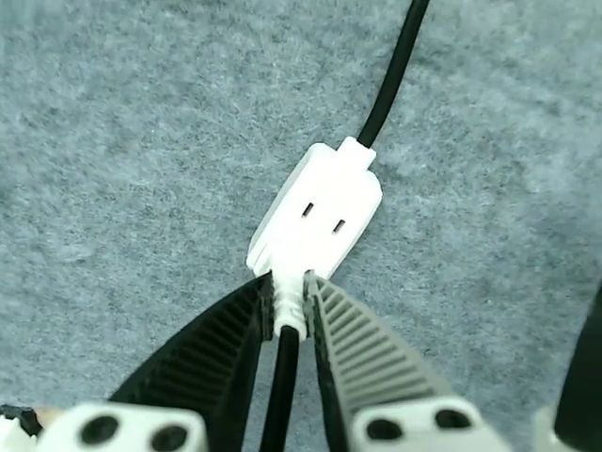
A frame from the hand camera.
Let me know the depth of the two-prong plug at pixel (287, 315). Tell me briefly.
Around 4.8 inches.
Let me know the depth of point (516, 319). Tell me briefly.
Around 6.0 inches.
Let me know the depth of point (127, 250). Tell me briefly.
Around 6.3 inches.
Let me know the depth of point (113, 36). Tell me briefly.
Around 4.8 inches.
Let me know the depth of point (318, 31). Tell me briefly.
Around 4.5 inches.
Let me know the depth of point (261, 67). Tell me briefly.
Around 4.7 inches.
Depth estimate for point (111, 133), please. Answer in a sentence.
I'd estimate 5.4 inches.
